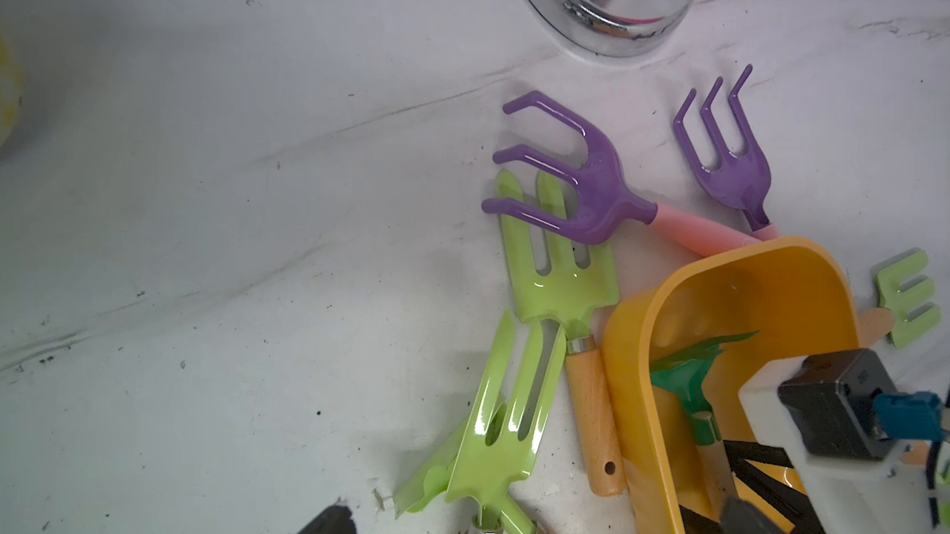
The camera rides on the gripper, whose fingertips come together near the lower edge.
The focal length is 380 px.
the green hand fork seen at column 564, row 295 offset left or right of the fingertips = Right: 2.3 cm.
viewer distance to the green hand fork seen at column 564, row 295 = 23.6 cm.
